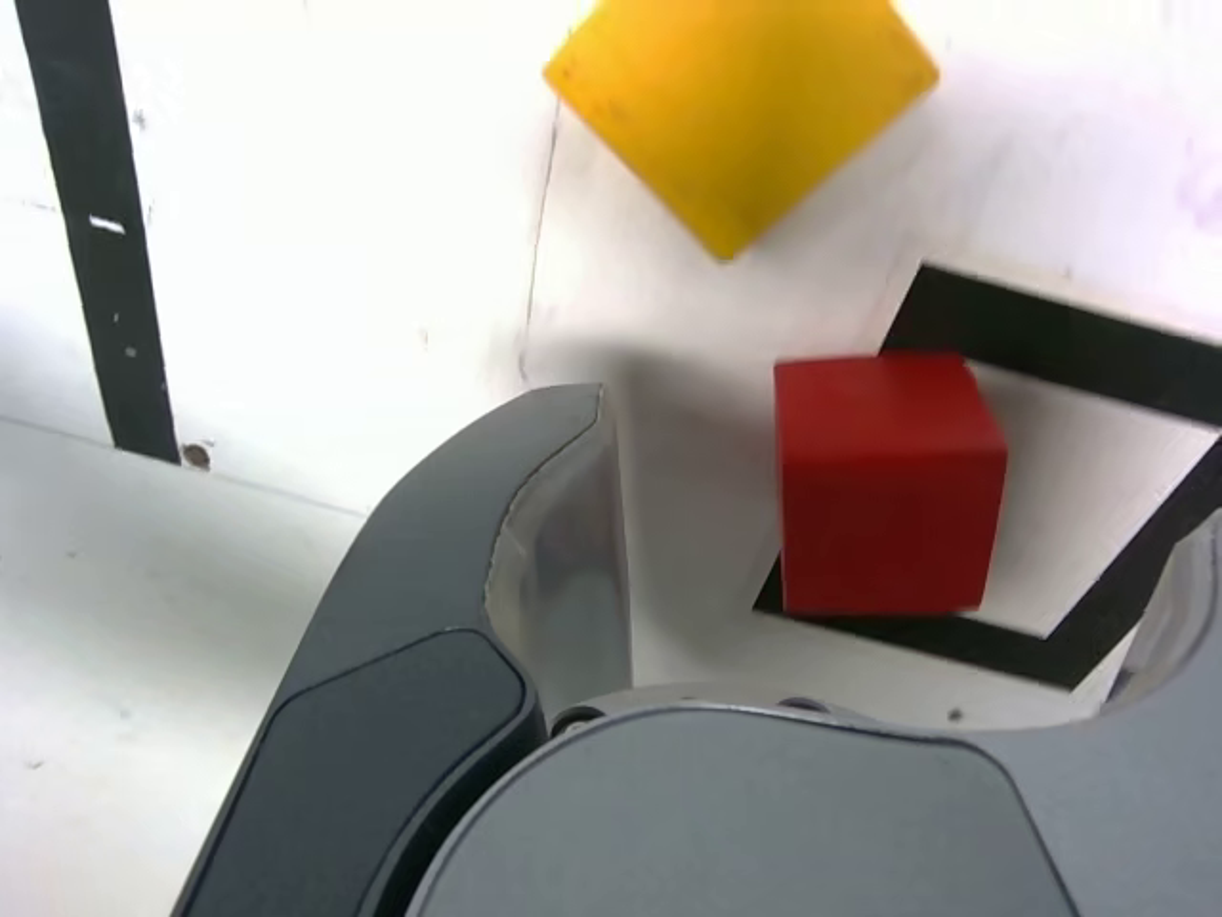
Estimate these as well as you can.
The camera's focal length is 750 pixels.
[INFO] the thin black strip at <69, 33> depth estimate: 15 cm
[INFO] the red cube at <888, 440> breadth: 4 cm
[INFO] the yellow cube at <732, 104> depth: 11 cm
